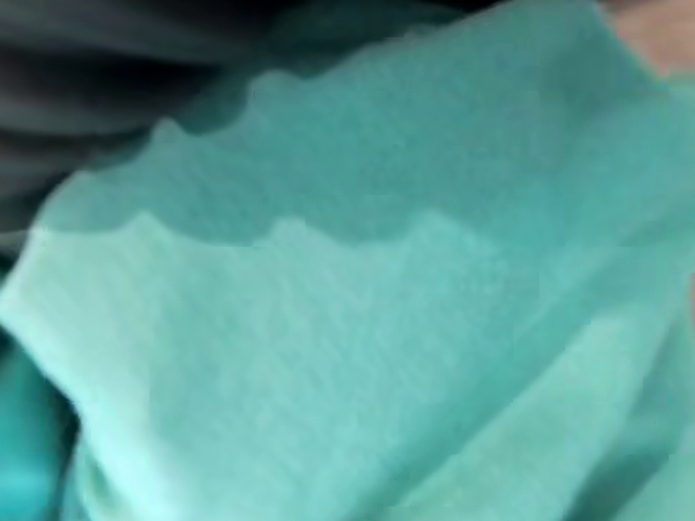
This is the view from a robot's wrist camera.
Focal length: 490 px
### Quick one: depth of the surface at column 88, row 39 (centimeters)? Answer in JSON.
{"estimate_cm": 4.9}

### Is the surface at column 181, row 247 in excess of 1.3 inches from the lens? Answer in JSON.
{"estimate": true}

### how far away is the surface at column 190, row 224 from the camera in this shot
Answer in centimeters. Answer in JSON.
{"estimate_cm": 6.1}

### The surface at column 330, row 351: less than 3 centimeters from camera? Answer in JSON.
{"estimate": false}

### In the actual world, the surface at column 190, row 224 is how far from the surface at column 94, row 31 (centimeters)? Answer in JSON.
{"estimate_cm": 2.2}

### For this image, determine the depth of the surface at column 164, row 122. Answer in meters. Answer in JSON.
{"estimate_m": 0.062}

